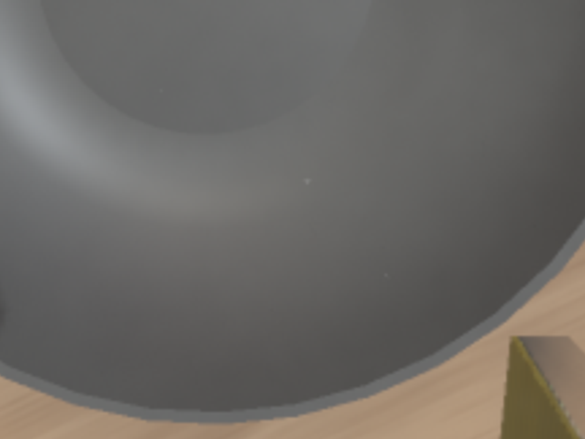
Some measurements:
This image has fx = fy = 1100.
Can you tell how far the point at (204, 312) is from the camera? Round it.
From the viewpoint of this photo, the point at (204, 312) is 26 cm away.
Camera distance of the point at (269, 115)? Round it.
The point at (269, 115) appears at a camera distance of 27 cm.
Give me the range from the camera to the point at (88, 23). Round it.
From the lens, the point at (88, 23) is about 26 cm away.
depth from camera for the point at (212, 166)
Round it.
The point at (212, 166) lies at roughly 27 cm from the camera.
